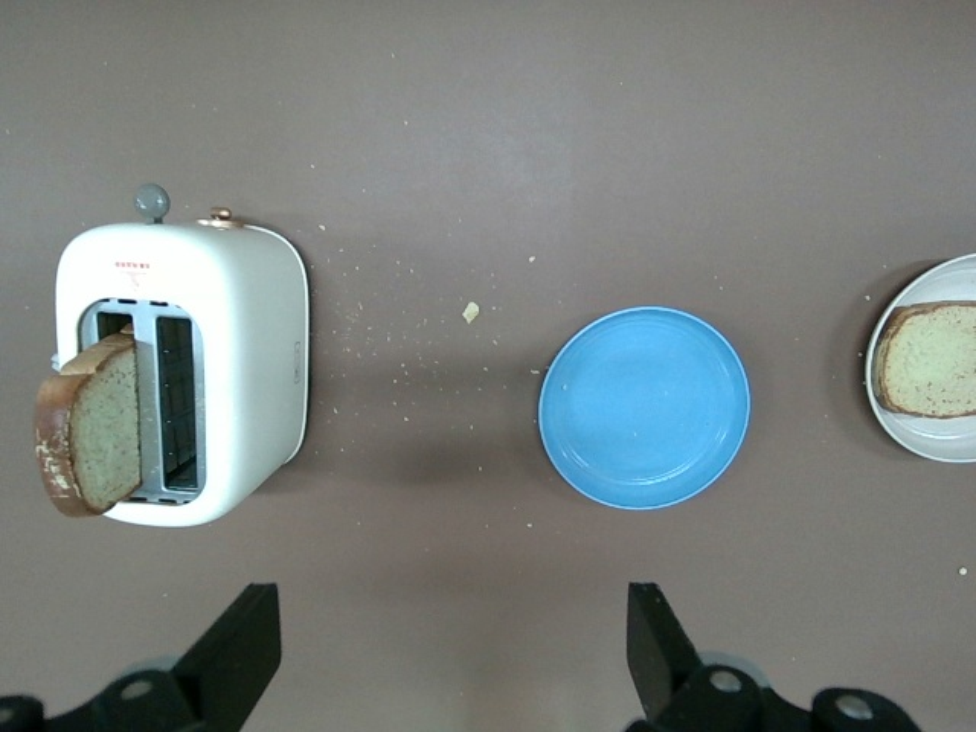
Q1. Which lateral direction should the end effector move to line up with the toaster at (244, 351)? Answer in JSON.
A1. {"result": "left"}

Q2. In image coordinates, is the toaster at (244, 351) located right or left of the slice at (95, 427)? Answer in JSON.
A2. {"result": "right"}

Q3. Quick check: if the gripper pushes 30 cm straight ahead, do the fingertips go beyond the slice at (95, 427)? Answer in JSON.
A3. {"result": true}

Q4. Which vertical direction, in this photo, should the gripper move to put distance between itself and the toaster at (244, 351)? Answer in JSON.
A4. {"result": "down"}

